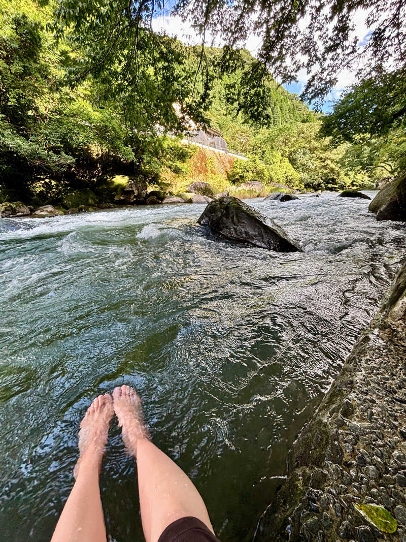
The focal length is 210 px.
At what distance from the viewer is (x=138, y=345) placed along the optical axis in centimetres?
164

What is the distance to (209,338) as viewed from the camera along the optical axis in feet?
5.56

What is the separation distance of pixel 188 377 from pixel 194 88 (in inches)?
201

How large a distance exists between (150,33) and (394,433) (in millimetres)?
5164

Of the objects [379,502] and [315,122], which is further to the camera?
[315,122]

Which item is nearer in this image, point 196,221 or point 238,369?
point 238,369

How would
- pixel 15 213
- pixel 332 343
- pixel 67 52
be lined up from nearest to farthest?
pixel 332 343 < pixel 67 52 < pixel 15 213

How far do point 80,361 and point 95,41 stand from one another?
4.17 meters

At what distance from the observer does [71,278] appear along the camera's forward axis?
277cm

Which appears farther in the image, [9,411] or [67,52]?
[67,52]

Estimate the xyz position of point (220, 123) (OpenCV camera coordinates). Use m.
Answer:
(2.55, -22.10, 31.42)

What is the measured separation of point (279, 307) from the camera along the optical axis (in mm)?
2016

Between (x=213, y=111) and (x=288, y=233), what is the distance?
37.3m

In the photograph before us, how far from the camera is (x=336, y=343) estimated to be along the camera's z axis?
61.3 inches

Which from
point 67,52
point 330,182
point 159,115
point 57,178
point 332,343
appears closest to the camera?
point 332,343

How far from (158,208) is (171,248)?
24.3ft

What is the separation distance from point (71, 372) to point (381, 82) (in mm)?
7887

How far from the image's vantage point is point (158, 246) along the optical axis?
4.09 metres

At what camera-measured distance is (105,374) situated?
1.43m

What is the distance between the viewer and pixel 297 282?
2.49 meters

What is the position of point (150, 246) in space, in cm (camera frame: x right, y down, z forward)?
(-104, -49, 413)

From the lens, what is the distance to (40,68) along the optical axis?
7.55m

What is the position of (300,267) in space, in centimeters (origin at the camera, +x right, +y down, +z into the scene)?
(137, -4, 293)
